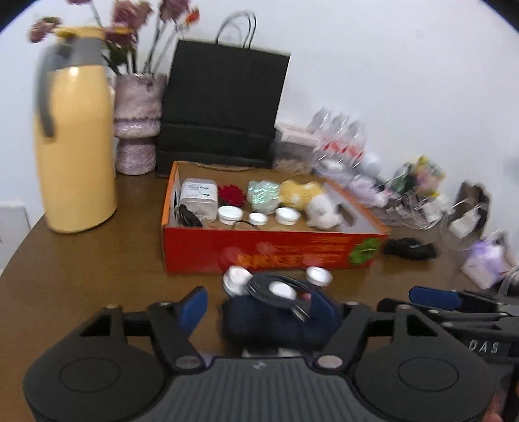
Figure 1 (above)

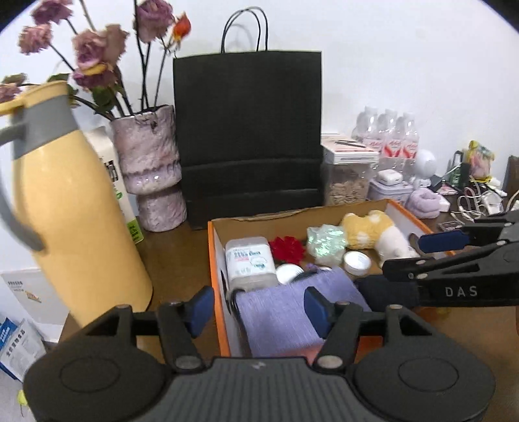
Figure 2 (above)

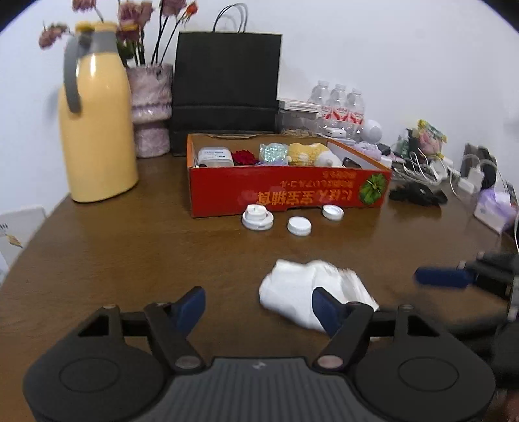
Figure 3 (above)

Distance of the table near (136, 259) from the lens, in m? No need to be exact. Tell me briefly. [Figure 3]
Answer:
About 0.23m.
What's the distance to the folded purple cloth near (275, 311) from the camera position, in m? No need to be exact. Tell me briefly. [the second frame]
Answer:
About 0.26m from the camera.
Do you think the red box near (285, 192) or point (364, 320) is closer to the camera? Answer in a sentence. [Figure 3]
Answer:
Point (364, 320) is closest.
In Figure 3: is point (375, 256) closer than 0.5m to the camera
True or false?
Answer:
true
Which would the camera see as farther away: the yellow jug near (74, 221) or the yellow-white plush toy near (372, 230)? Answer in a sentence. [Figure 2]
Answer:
The more distant is the yellow-white plush toy.
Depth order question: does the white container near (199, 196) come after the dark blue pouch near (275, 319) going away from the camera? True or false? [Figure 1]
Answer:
true
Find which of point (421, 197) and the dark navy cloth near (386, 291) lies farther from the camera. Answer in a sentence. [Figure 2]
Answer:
Point (421, 197) is deeper.
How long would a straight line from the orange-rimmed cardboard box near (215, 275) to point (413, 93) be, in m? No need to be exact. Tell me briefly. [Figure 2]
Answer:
Just about 0.64m.
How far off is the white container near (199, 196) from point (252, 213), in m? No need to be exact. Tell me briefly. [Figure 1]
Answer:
Best guess: 0.10m.
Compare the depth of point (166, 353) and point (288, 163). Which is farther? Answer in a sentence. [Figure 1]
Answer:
Point (288, 163) is more distant.
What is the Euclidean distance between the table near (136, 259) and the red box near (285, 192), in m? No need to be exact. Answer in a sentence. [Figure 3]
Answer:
My estimate is 0.21m.
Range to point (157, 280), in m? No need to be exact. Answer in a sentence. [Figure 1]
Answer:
That's 0.27m.
